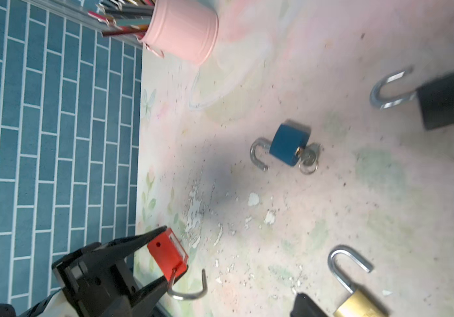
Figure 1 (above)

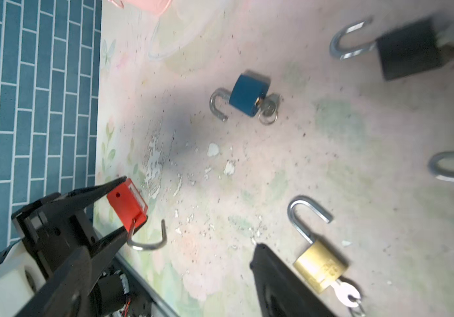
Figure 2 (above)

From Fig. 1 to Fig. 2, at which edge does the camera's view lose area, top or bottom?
Top.

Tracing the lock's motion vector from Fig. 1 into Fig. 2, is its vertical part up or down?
Up.

